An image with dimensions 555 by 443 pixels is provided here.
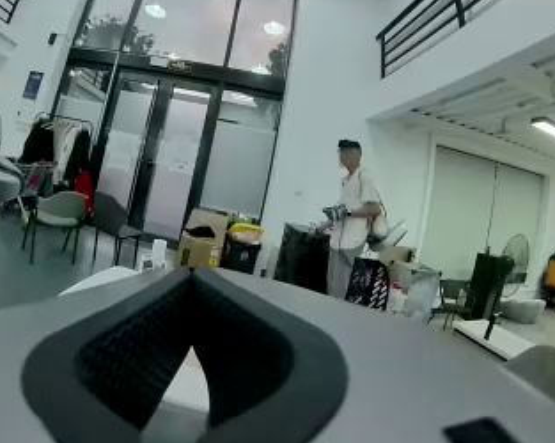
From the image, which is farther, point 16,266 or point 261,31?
point 261,31

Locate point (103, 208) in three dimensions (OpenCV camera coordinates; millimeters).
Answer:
(-1606, -44, 2209)

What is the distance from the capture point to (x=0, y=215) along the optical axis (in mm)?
2322

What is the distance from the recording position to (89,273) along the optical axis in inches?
86.54

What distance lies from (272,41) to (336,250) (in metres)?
3.081

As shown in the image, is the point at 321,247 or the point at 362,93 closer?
the point at 321,247

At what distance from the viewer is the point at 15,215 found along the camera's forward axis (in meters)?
2.525

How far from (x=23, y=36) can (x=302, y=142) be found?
4698 millimetres

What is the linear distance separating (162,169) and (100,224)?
139.8 cm

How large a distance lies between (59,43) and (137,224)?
9.999ft

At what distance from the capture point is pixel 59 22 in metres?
2.354

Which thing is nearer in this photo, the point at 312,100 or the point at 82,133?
the point at 82,133

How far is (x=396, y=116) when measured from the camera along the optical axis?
3655 mm

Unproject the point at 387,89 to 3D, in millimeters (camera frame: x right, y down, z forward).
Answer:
(1447, -1524, 3111)

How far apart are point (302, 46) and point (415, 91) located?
1.675 m

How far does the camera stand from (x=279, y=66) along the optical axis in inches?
138.78

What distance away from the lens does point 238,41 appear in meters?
3.333

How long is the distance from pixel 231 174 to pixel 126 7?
3.227 metres

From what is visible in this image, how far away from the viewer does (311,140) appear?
138.48 inches

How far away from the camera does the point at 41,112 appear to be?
2.622m

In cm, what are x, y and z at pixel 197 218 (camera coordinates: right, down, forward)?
(-96.9, -0.6, 328.2)
